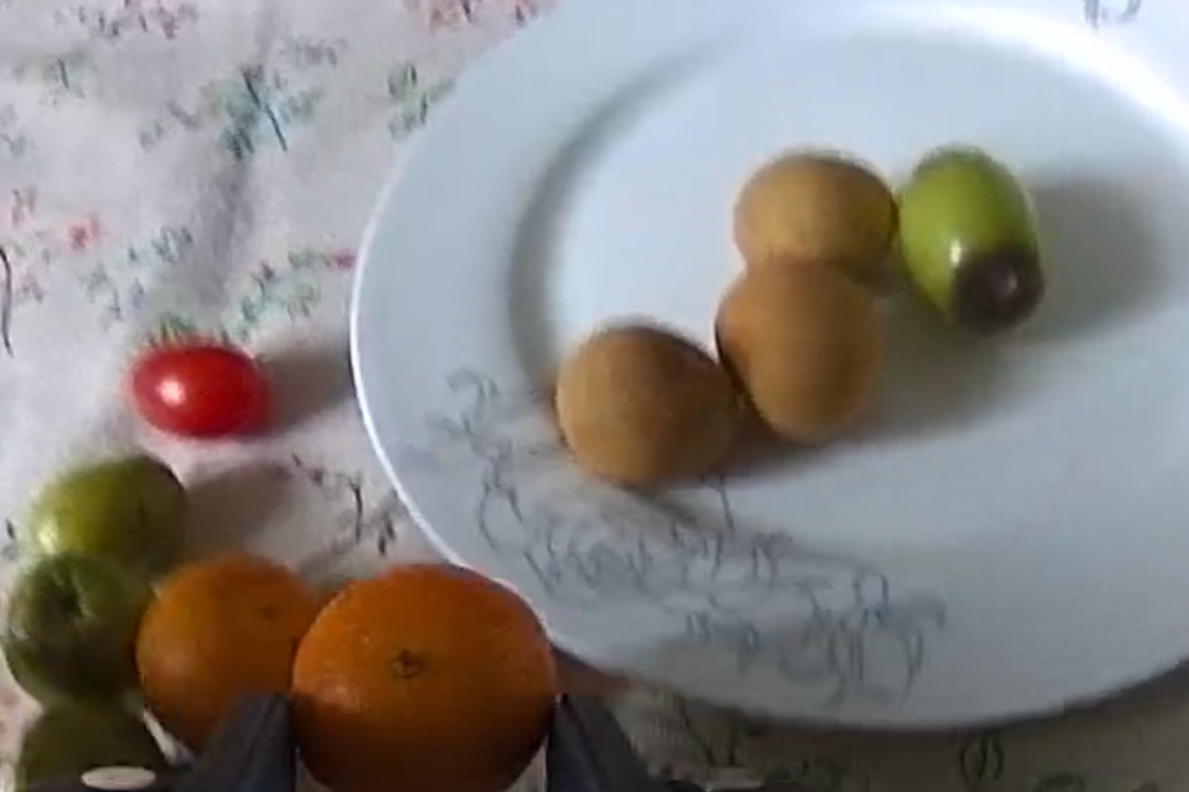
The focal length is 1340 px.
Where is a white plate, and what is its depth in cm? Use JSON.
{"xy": [1064, 507], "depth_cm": 19.7}
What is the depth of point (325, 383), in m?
0.274
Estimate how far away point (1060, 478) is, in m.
0.202
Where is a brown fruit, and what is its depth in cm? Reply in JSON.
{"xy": [794, 322], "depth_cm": 20.9}
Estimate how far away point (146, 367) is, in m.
0.271
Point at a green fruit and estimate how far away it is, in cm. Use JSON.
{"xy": [126, 507], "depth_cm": 24.4}
